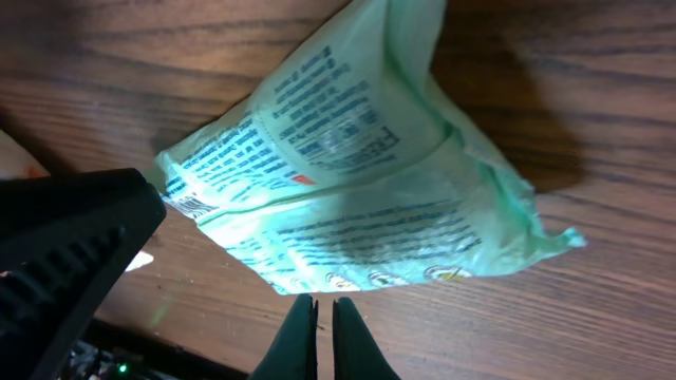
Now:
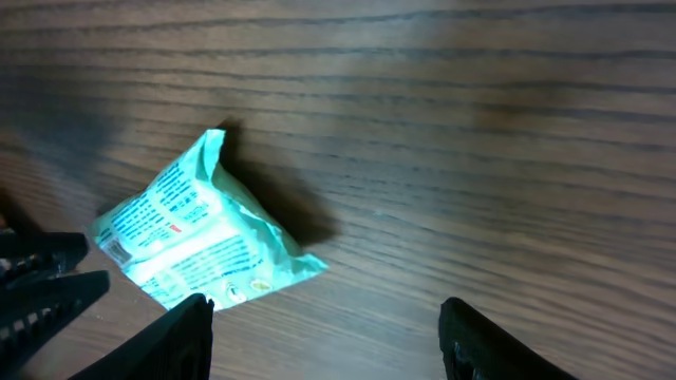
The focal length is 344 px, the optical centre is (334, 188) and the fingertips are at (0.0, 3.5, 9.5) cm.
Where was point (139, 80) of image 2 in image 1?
out of view
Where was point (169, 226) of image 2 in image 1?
[292, 177]
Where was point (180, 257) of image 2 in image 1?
[298, 220]
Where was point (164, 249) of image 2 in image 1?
[270, 203]
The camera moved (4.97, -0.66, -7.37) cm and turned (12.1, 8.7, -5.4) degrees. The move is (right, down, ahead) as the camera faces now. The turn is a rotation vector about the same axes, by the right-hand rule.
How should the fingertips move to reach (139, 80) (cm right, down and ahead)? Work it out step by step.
In image 1: out of view, so can't triangulate
Estimated depth ≈ 14.9 cm
Right of the camera ≈ -8.6 cm
Down from the camera ≈ -4.7 cm
From the fingertips = (right, down, depth) - fingertips = (-8.6, -4.7, 14.9) - (0.0, 3.5, 9.5) = (-8.6, -8.2, 5.4) cm
Between the fingers? no
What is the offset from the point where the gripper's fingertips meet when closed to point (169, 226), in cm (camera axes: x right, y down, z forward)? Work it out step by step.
In image 1: (292, 177)
Lens distortion: small
Without the rotation = (292, 177) rotated by (-12.1, -8.7, 5.4) degrees = (234, 244)
Shift in x = 234 - 169 = 65 px
Pixels from centre = 234 - 334 = -100 px
Depth = (focal length * move right - pixels from centre * move ahead) / shift = (344 * 4.97 - (-100) * (-7.37)) / 65 = (1709.68 - 737) / 65 = 972.68 / 65 = 15.0 cm
Right of the camera = (x - centre x) * depth / focal length = (169 - 334) * 15.0 / 344 = -7.2 cm
Down from the camera = (y - centre y) * depth / focal length = (226 - 188) * 15.0 / 344 = 1.7 cm
From the fingertips = (right, down, depth) - fingertips = (-7.2, 1.7, 15.0) - (0.0, 3.5, 9.5) = (-7.2, -1.8, 5.5) cm
Between the fingers? no
